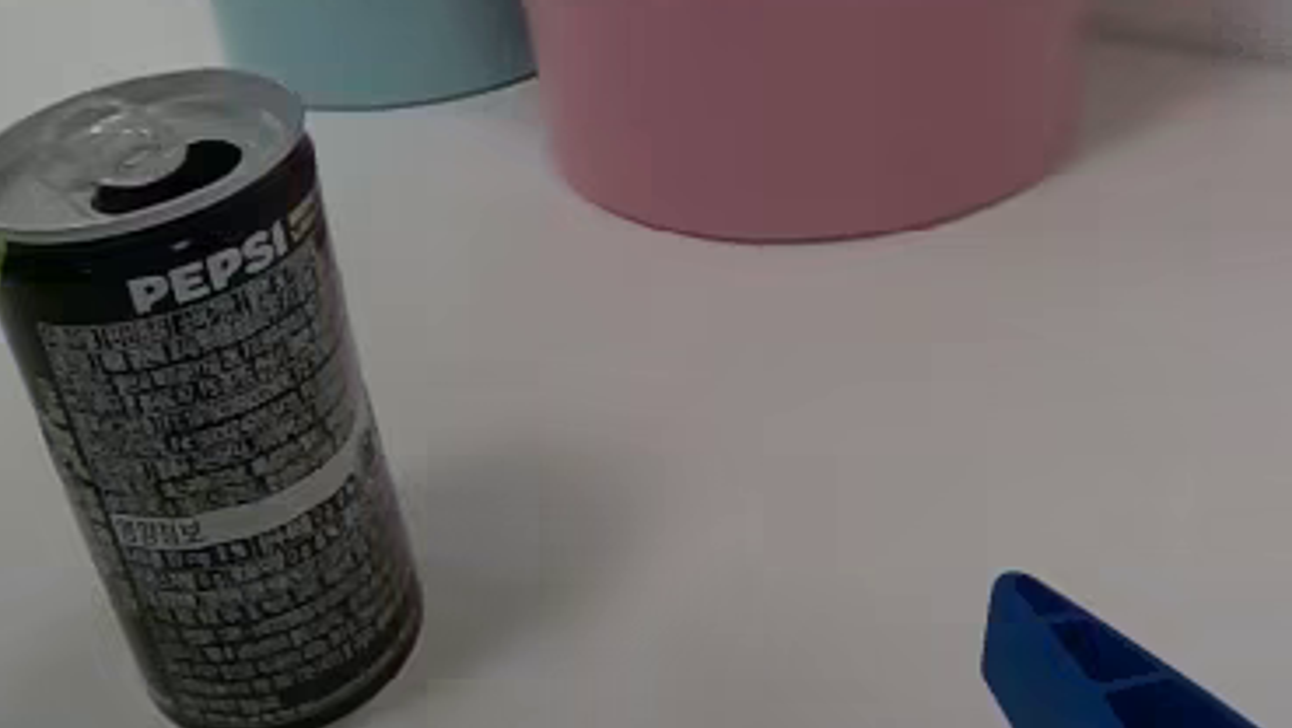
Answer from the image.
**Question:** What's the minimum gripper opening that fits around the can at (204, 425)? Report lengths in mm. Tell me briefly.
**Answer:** About 49 millimetres across.

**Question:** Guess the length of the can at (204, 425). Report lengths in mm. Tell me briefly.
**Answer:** Approximately 112 millimetres.

